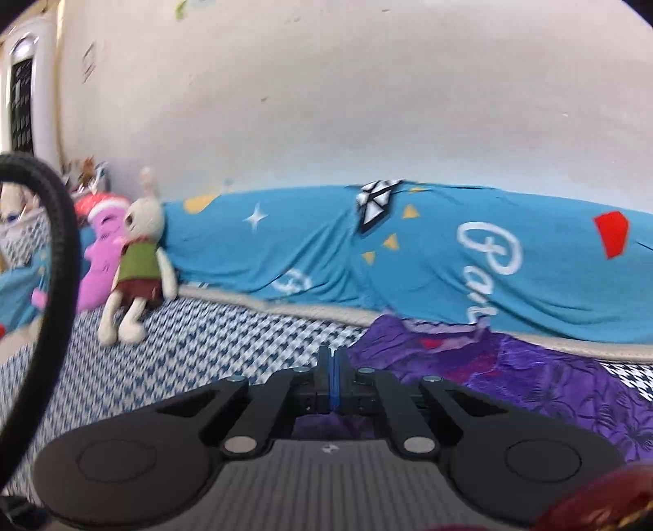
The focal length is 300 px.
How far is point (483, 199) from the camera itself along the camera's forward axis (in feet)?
1.098

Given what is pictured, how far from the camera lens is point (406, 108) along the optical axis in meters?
0.397

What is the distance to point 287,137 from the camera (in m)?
0.508

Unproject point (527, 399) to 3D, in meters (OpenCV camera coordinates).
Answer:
(0.189, 0.111, 0.230)

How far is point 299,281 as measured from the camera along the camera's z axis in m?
0.459

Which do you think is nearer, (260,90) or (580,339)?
(580,339)

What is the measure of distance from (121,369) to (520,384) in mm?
523

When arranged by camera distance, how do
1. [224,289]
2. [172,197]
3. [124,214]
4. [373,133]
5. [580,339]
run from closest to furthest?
[580,339] → [373,133] → [224,289] → [124,214] → [172,197]

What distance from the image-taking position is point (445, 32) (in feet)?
1.014

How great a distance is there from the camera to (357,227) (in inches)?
15.80

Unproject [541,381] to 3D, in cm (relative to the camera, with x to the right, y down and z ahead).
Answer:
(21.3, 9.9, 23.9)

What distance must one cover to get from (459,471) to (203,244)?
0.585m

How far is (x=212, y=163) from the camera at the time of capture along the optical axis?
24.06 inches

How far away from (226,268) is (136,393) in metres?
0.279

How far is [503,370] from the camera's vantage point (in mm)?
267

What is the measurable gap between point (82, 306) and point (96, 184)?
38.6cm

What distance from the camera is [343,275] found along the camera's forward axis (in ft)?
1.399

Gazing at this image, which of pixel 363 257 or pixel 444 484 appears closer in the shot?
pixel 444 484

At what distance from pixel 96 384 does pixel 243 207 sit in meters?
0.385

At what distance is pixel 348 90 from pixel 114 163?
88.5cm

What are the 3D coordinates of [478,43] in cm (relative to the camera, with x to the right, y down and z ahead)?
(21.5, -34.4, 29.6)

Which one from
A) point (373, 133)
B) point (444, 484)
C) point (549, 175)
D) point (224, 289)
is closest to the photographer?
point (444, 484)
